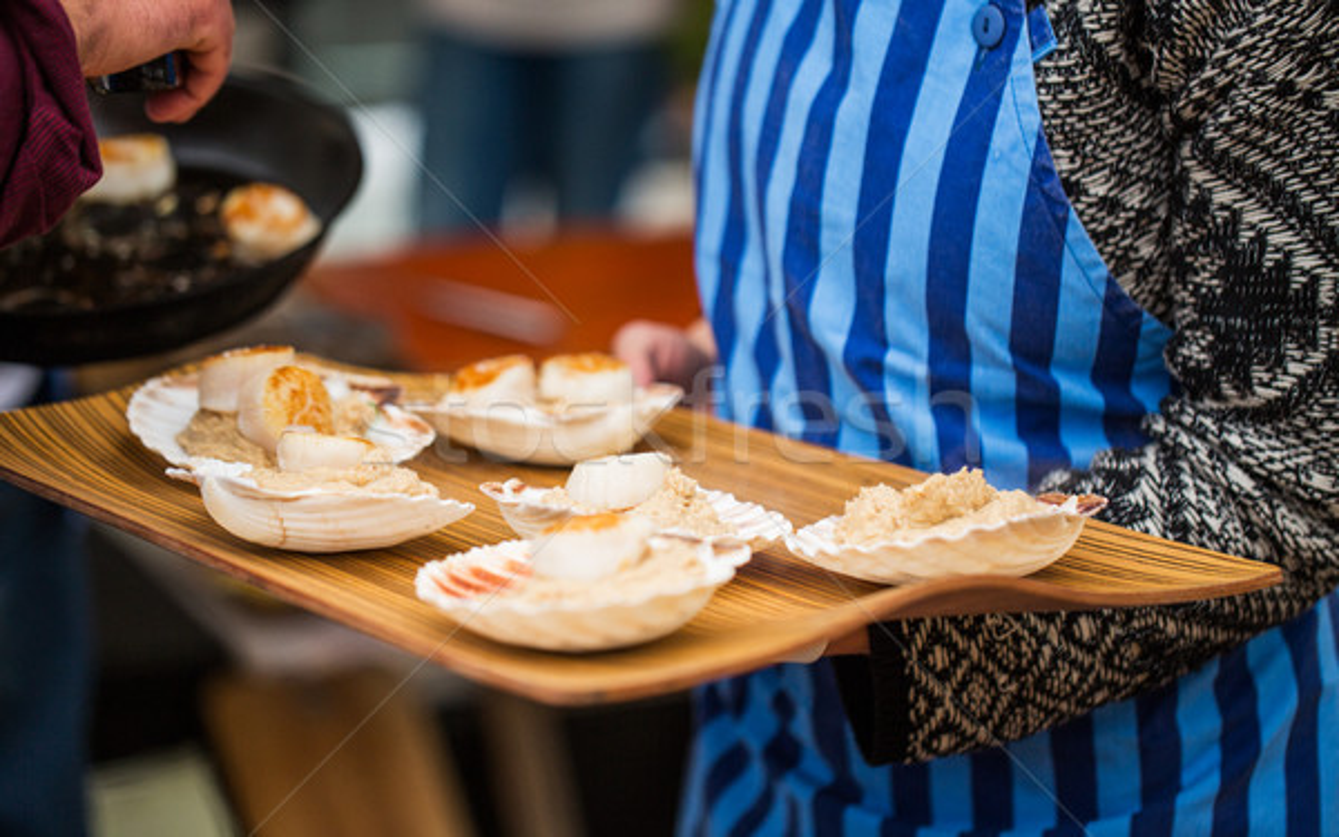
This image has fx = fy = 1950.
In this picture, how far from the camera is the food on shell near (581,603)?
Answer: 68.9 centimetres.
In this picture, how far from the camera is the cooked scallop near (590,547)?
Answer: 72.6 centimetres.
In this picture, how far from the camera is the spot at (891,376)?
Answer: 90.9 centimetres.
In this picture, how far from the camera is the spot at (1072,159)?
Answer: 82.3 centimetres.
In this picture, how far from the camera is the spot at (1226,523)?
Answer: 82.4 centimetres.
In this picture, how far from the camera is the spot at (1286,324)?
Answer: 80.5 centimetres.
